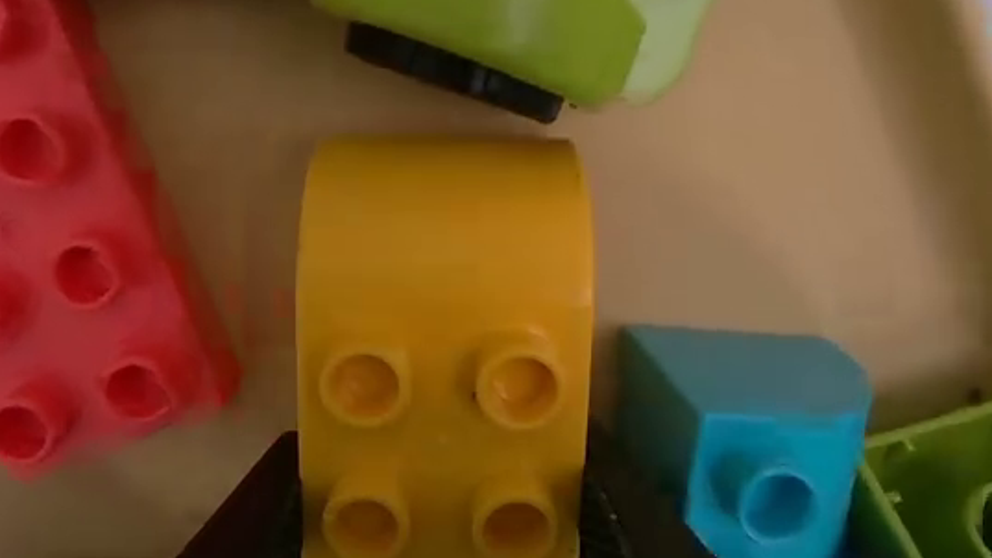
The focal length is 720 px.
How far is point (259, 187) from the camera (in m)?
0.101
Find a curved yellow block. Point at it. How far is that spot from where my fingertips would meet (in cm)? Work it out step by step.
Where the fingertips would meet: at (440, 468), depth ≈ 9.5 cm
Curved yellow block: at (444, 239), depth ≈ 7.7 cm
Forward = object depth − fingertip depth = 7.7 − 9.5 = -1.8 cm
Right of the fingertips ≈ 0.0 cm
Down from the fingertips ≈ -3.1 cm
Straight-line distance = √(forward² + right² + down²) = √((-1.8)² + 0.0² + (-3.1)²) = 3.6 cm
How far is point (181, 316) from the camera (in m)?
0.092
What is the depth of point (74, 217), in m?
0.090
